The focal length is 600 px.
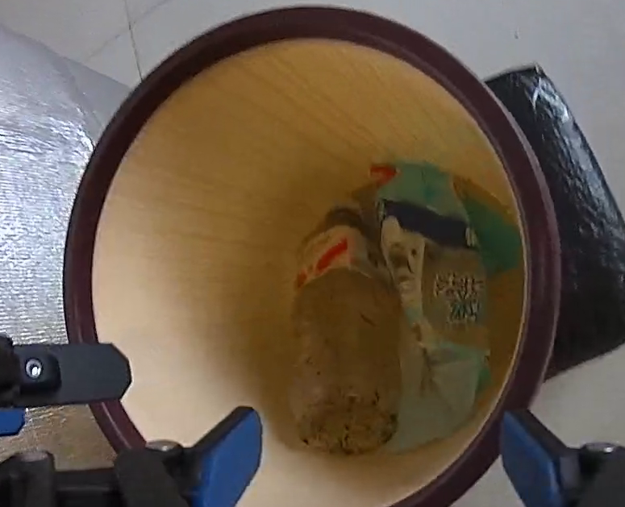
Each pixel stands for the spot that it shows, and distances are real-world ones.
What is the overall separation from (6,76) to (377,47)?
41.3cm

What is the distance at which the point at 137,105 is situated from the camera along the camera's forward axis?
0.279 metres

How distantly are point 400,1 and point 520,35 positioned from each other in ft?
0.595

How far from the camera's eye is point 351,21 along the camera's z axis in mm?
231

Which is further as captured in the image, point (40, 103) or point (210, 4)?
point (210, 4)

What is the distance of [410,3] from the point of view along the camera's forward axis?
0.801 metres

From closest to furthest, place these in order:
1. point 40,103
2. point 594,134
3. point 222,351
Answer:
point 222,351
point 40,103
point 594,134

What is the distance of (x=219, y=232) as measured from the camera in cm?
35.5

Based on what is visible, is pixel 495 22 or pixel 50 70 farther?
pixel 495 22

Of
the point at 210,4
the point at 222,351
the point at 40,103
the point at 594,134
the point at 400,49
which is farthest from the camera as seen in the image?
the point at 210,4

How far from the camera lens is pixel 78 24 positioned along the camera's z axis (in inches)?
43.14

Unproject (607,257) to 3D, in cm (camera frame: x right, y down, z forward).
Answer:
(24.4, 0.2, 46.4)

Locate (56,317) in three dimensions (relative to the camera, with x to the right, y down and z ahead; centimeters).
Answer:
(-19.6, 4.6, 43.2)

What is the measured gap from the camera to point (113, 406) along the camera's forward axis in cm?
30.3

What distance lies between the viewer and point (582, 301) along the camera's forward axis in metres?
0.459

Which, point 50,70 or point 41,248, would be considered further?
point 50,70

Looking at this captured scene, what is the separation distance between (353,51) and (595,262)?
0.327 m

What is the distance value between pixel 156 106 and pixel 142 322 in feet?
0.412

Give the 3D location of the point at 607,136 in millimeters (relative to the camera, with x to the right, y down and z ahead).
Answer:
(358, -148, 676)

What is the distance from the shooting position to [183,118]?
300mm

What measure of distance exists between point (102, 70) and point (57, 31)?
20.4cm

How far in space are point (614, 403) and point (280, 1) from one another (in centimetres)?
74.8

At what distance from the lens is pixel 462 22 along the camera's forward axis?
0.767 metres
